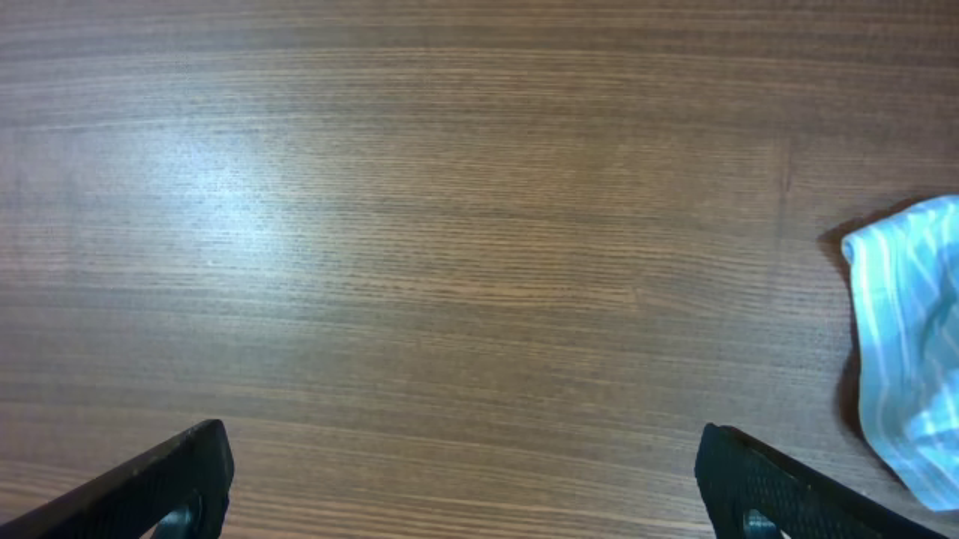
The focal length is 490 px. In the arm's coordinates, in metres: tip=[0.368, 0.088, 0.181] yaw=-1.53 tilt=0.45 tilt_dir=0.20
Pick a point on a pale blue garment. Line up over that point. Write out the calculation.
Pale blue garment: at (901, 253)
Going straight down, the gripper lands at: (501, 332)
Error right in the image: about 0.210 m
Error up in the image: about 0.046 m
Image right, in the arm's axes = (cos(yaw), sin(yaw)) = (cos(-1.53), sin(-1.53)) = (0.041, -0.999)
Image up, in the arm's axes = (-sin(yaw), cos(yaw)) = (0.999, 0.041)
Move = error right * image right + error up * image up = 0.210 * (0.041, -0.999) + 0.046 * (0.999, 0.041) = (0.055, -0.208) m
New position = tip + move = (0.368, 0.088) + (0.055, -0.208) = (0.423, -0.120) m
Distance to move = sqrt(0.055^2 + (-0.208)^2) = 0.215 m
Lined up before the move (within 0.02 m)? 0.215 >= 0.02, so no
